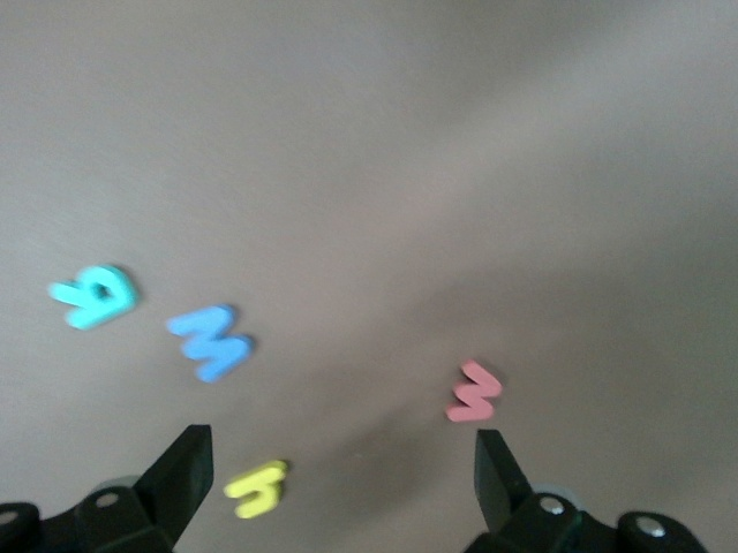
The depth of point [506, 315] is 0.251 m.
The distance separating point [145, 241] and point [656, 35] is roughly 0.287 m.
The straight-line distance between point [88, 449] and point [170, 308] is 0.097 m.
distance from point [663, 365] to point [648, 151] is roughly 0.125 m
